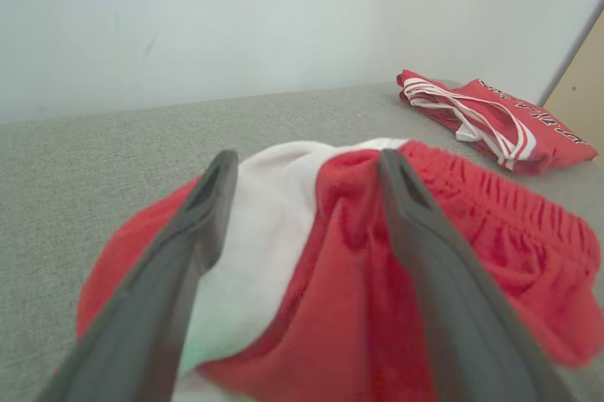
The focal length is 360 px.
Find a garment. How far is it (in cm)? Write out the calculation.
Position in the image: (509, 127)
Opposite edges: (396, 80), (577, 162)
Size in the image = √((577 - 396)² + (162 - 80)²) = 199 px
Real size ≈ 21.8 cm
Depth = focal length · real size / size in the image = 360 · 21.8 / 199 = 39.4 cm
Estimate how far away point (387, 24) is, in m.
0.660
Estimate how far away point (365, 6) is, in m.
0.610
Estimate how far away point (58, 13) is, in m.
0.386
